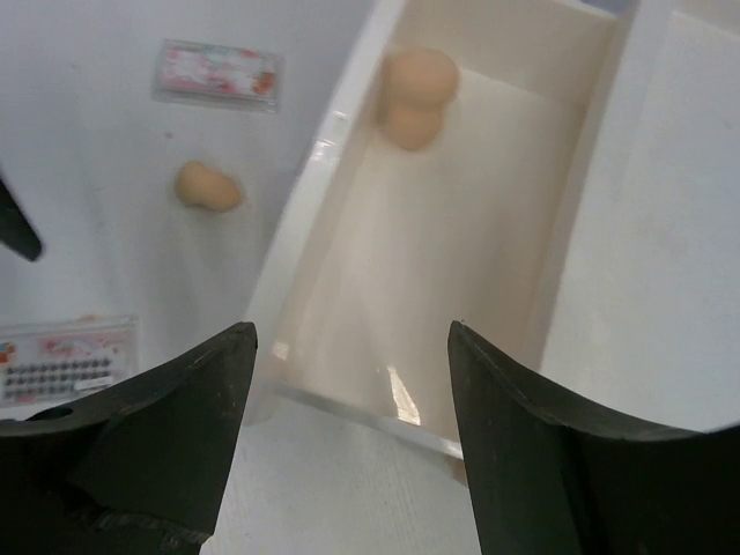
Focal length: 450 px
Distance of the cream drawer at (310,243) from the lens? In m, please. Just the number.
0.202
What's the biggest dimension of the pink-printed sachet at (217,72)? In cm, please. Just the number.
12.7
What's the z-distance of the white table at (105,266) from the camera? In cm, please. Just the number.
40.4
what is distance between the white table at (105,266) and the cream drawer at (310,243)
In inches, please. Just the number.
11.5
